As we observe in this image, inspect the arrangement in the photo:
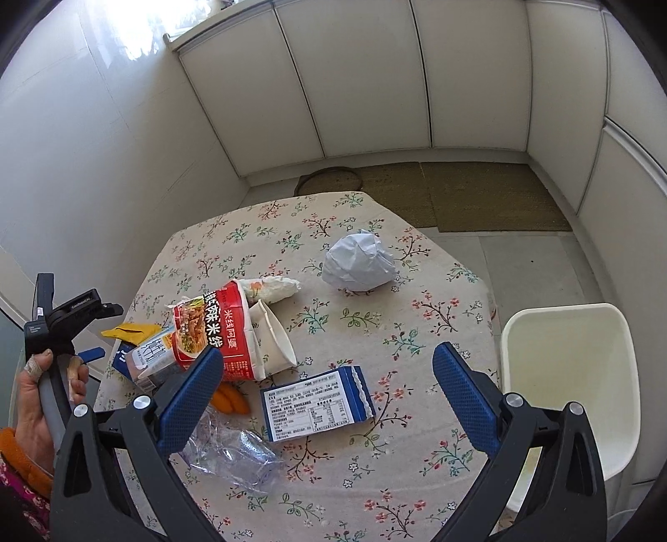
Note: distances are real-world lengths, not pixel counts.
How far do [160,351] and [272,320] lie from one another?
0.151 metres

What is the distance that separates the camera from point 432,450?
0.179 metres

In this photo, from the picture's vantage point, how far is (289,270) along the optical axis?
349mm

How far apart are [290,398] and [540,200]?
3.086 ft

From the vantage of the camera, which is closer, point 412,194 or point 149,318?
point 149,318

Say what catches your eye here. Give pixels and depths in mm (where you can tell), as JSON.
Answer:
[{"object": "white bin", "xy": [571, 387]}, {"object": "red noodle cup", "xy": [216, 329], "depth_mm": 229}, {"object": "crushed clear bottle", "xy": [233, 450]}, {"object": "blue-edged label packet", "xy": [317, 402], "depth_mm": 219}, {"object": "crumpled white paper", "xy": [358, 262], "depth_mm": 267}]

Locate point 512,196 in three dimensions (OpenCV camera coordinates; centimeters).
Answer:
(62.0, -26.7, 67.0)

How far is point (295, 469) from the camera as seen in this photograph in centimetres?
19.8

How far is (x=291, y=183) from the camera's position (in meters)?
1.023

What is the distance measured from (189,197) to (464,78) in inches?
39.26

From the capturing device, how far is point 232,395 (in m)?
0.246

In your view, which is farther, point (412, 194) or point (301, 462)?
point (412, 194)

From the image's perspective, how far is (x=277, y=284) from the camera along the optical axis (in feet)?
0.991

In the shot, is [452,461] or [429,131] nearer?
[452,461]

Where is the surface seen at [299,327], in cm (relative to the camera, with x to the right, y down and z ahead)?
(-3.4, 6.1, 29.6)

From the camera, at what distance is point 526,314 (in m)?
0.220

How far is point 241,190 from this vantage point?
1.052 metres

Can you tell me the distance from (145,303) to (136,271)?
0.789 ft
